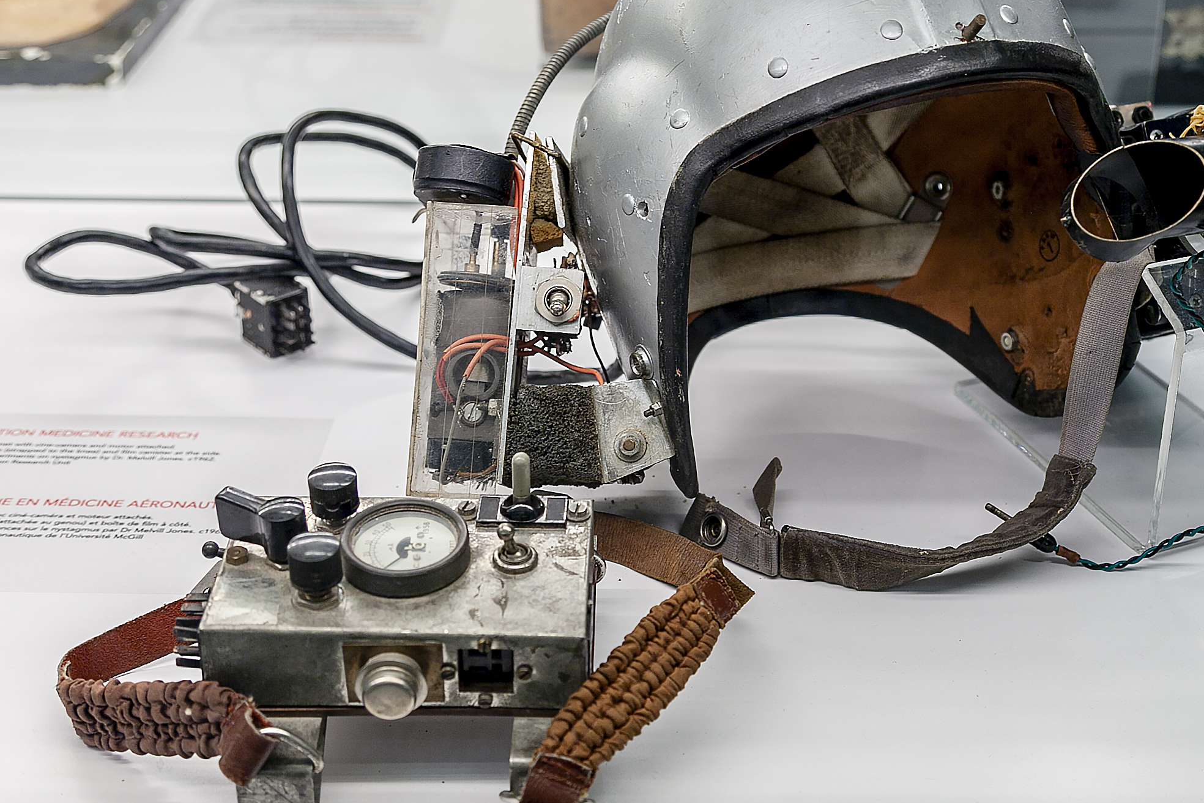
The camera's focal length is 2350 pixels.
Input: Now determine: the black electrical cable at 276,256 or the silver metal helmet at 801,68, which is farther from the camera?
Output: the black electrical cable
Input: From the camera, how far is the flexible metal conduit cable at 548,78?
Output: 109.1 cm
Input: How much jaw opening does the flexible metal conduit cable at 548,78 require?
Output: 0.8 cm
